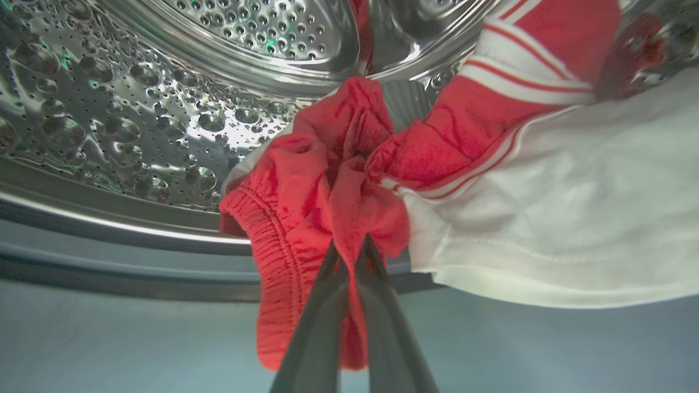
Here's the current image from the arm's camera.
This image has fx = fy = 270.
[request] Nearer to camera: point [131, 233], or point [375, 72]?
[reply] point [131, 233]
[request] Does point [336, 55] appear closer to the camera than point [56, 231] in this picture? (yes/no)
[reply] no
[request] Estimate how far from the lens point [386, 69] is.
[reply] about 31.3cm
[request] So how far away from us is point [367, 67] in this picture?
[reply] about 31.2cm
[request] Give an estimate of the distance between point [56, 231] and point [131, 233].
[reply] about 2.4cm
